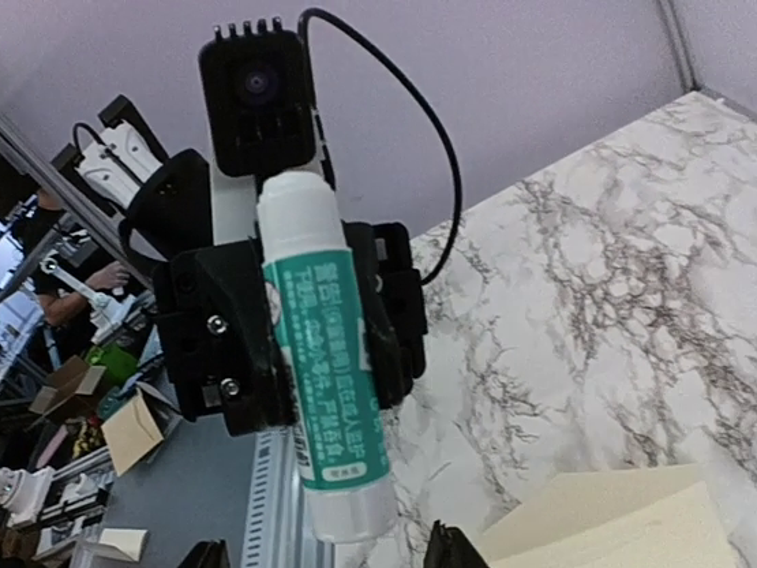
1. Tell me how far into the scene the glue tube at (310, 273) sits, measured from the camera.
Roughly 92 mm.
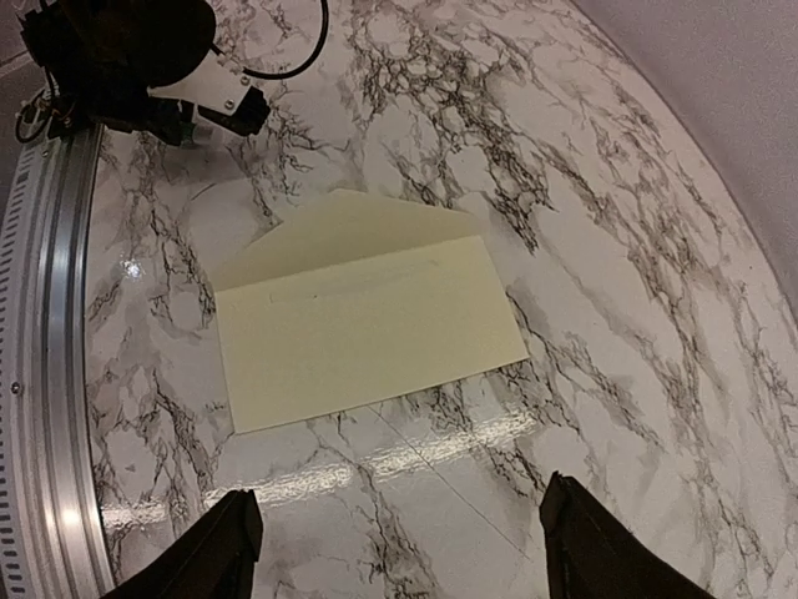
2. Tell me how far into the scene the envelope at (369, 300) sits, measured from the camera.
Roughly 322 mm.
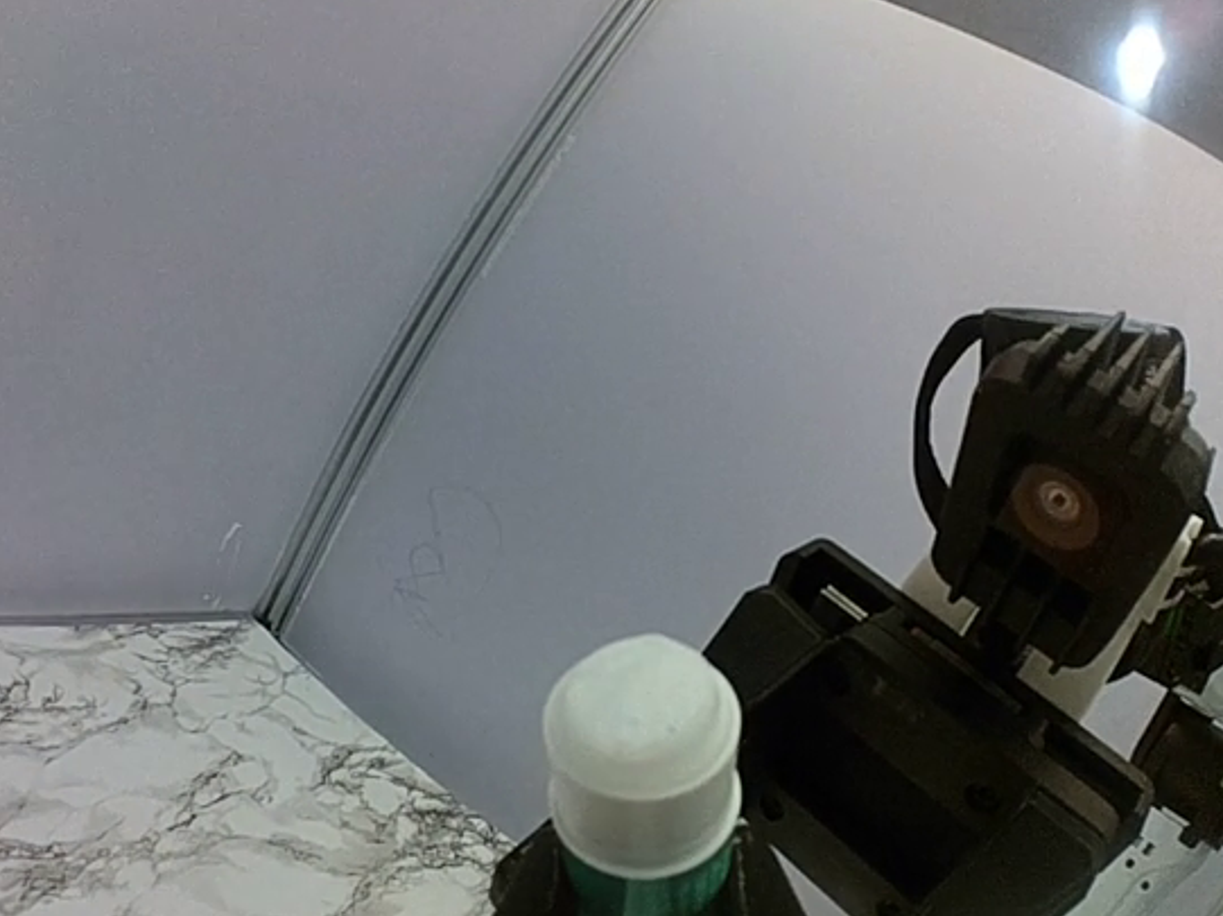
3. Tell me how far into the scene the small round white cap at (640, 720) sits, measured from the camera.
Roughly 61 mm.
